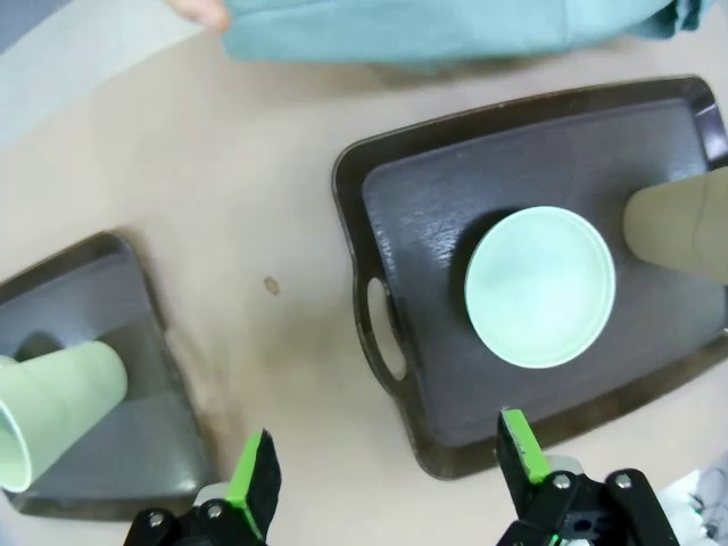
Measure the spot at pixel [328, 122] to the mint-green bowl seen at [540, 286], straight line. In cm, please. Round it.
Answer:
approx. 21 cm
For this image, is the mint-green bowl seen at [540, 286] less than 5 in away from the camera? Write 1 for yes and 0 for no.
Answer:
0
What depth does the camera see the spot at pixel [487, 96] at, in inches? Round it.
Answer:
approx. 12 in
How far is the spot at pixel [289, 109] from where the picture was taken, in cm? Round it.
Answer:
approx. 31 cm
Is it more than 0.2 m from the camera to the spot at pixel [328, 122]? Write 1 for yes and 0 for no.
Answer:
1
